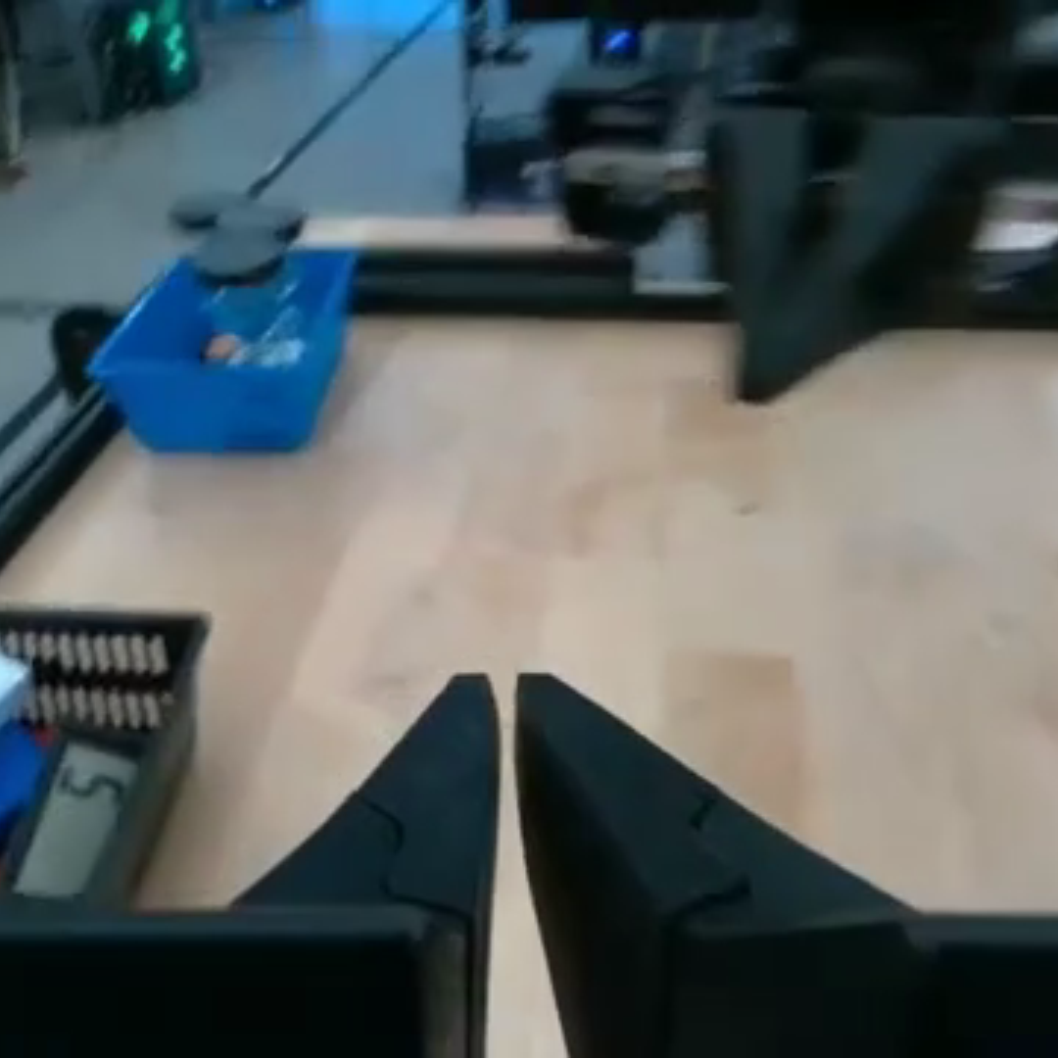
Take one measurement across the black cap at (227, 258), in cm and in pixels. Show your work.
Real size ≈ 4.3 cm
Edge pixels: (195, 258), (280, 258)
Size in the image = 280 − 195 = 85 px
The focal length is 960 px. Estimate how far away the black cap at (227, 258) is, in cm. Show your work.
Distance from the camera = focal length × real size ÷ size in the image = 960 × 4.3 ÷ 85 = 48.6 cm
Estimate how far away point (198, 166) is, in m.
3.496
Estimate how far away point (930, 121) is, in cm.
23.0
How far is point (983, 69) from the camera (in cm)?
24.1
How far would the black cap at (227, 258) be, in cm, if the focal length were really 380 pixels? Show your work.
Distance from the camera = focal length × real size ÷ size in the image = 380 × 4.3 ÷ 85 = 19.2 cm
